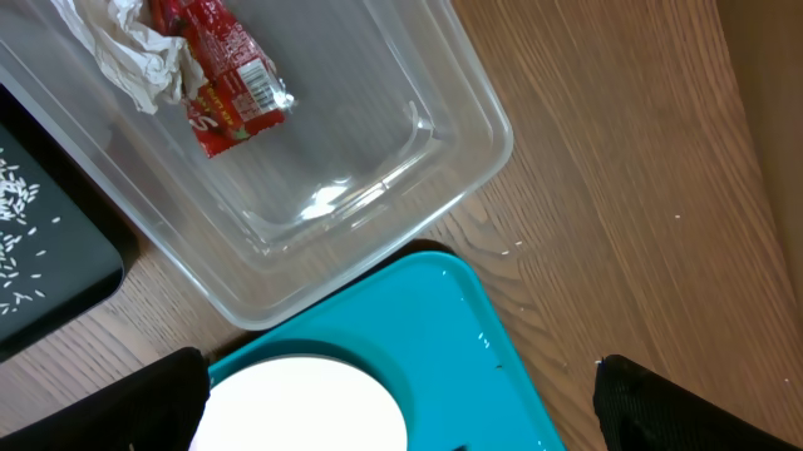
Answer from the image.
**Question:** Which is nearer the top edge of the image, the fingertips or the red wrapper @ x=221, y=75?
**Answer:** The red wrapper @ x=221, y=75

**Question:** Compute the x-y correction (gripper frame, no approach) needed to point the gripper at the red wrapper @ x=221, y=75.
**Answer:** Left 113 millimeters; up 46 millimeters

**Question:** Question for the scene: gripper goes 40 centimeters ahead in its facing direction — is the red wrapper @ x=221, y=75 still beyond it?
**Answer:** No

